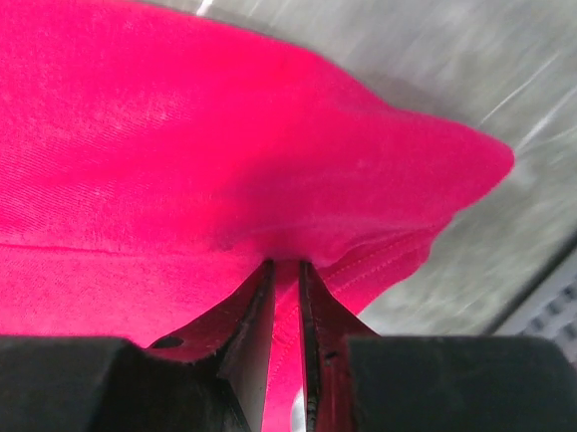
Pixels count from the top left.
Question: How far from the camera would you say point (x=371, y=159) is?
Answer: 12.0 cm.

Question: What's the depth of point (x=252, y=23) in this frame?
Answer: 10.0 cm.

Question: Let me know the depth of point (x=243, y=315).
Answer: 9.3 cm.

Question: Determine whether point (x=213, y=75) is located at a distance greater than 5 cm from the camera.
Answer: Yes.

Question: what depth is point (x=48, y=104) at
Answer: 10.0 cm.

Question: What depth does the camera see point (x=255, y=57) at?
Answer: 10.2 cm.

